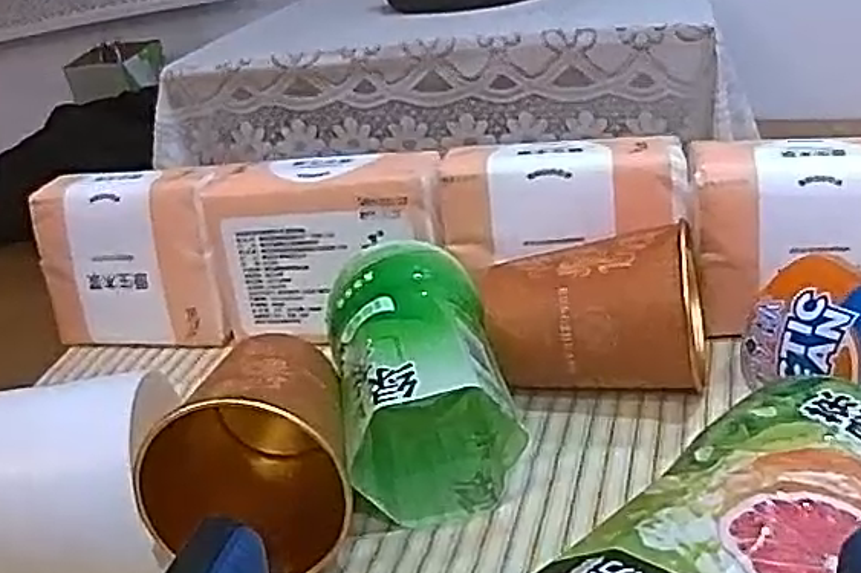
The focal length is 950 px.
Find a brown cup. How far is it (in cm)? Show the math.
Position in the image: (606, 314)
Opposite edges: (583, 245), (603, 389)
Span in the image = √((603 - 583)² + (389 - 245)²) = 145 px
True span ≈ 5.9 cm
Depth = focal length × true span / span in the image = 950 × 5.9 / 145 = 38.7 cm
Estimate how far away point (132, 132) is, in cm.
148.4
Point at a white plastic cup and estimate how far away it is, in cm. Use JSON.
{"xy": [20, 486], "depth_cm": 27.0}
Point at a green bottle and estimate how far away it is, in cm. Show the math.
Position in the image: (436, 437)
Opposite edges: (341, 393), (496, 368)
Span in the image = √((496 - 341)² + (393 - 368)²) = 157 px
True span ≈ 5.6 cm
Depth = focal length × true span / span in the image = 950 × 5.6 / 157 = 33.9 cm
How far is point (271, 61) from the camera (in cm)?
112.9
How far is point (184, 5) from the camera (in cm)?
179.8
